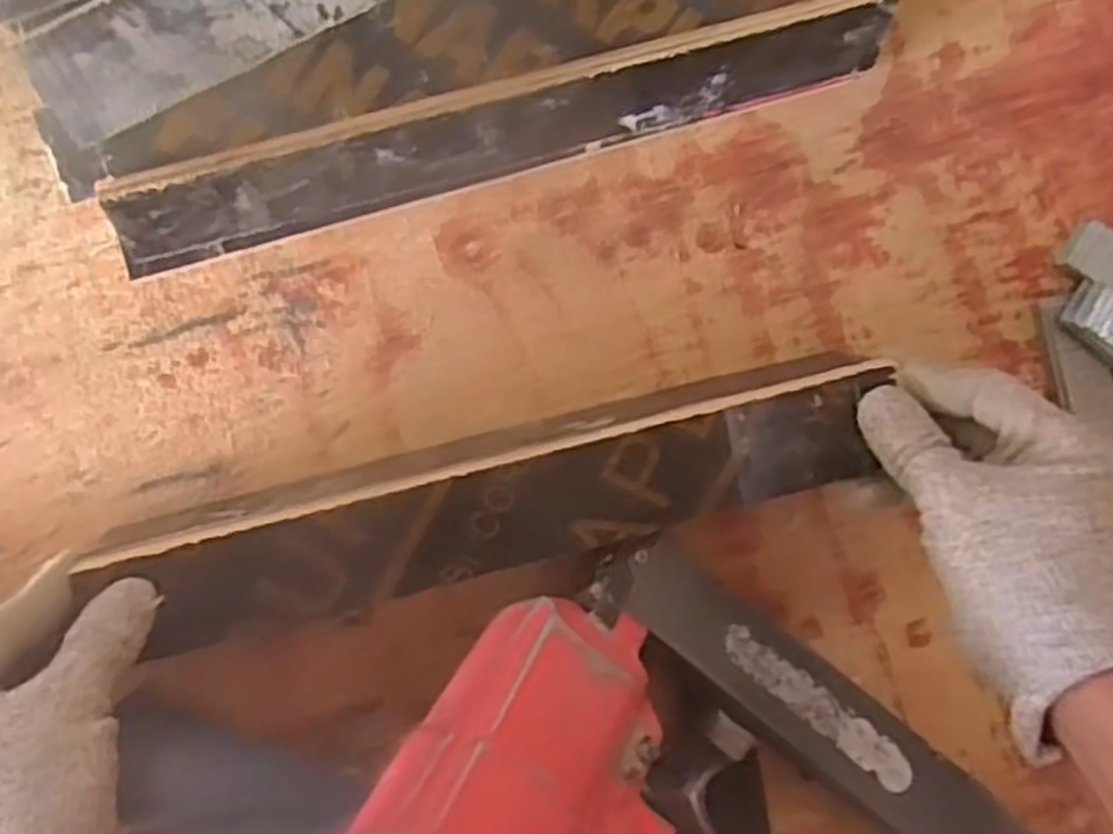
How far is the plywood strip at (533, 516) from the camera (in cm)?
41.4
